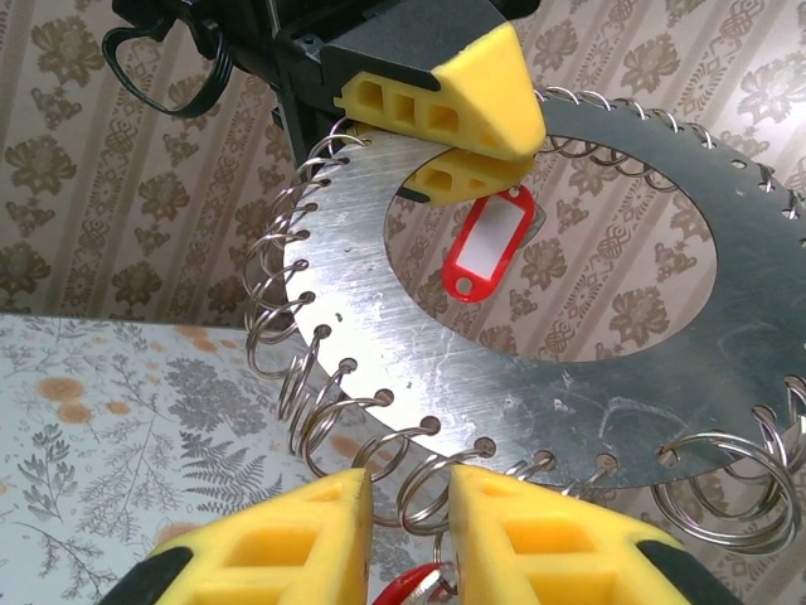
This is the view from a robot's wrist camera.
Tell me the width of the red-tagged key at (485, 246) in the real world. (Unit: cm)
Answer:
2.1 cm
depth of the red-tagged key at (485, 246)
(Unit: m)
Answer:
0.177 m
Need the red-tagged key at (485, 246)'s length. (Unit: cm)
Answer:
4.7 cm
